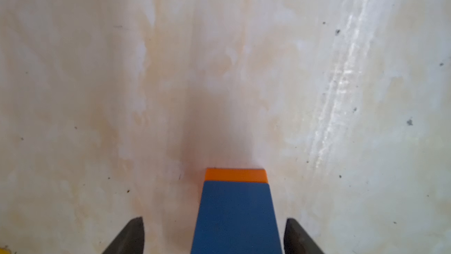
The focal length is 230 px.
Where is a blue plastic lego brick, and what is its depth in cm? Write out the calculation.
Pixel: (235, 252)
Edges: (193, 239), (280, 244)
Apparent size = √((280 - 193)² + (244 - 239)²) = 87 px
Actual size ≈ 3.1 cm
Depth = focal length · actual size / apparent size = 230 · 3.1 / 87 = 8.2 cm
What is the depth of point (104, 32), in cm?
10.8
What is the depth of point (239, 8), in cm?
10.1
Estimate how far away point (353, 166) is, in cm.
11.8
